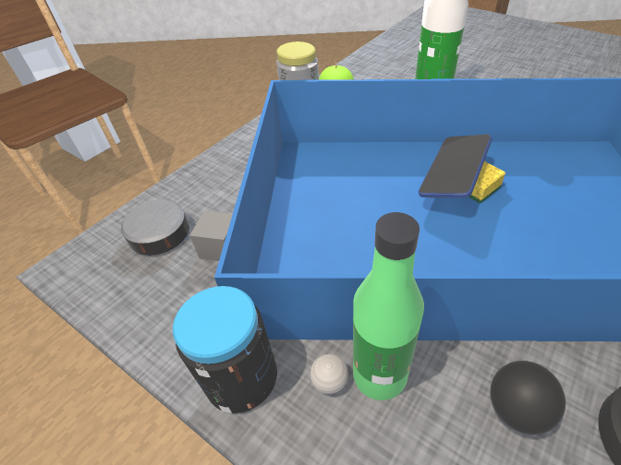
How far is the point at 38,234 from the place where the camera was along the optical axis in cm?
181.9

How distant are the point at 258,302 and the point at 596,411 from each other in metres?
0.364

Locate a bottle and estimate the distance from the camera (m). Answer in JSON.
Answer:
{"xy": [387, 311], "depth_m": 0.312}

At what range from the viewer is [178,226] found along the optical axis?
0.579m

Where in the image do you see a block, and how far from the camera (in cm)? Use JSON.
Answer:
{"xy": [211, 234], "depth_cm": 54.1}

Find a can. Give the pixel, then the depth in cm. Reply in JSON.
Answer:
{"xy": [155, 227], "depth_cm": 57.5}

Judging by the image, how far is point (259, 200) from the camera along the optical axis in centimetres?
56.3

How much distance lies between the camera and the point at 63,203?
1683mm

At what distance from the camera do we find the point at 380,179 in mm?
662

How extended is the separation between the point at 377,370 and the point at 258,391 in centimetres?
12.2

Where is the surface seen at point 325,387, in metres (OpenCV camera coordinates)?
(0.016, 0.155, 0.408)

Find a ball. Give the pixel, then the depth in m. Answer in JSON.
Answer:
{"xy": [329, 374], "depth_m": 0.407}

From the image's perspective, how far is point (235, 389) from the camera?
38.2cm

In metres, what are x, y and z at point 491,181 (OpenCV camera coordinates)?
(0.272, -0.077, 0.592)

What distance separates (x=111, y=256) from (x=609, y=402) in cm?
62.1

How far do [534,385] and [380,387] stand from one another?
0.142 meters

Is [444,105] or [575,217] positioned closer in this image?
[575,217]

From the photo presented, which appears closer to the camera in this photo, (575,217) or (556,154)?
(575,217)

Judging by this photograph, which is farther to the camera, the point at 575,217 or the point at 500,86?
the point at 500,86

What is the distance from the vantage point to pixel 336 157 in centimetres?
71.1

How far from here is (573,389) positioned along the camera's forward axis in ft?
1.344
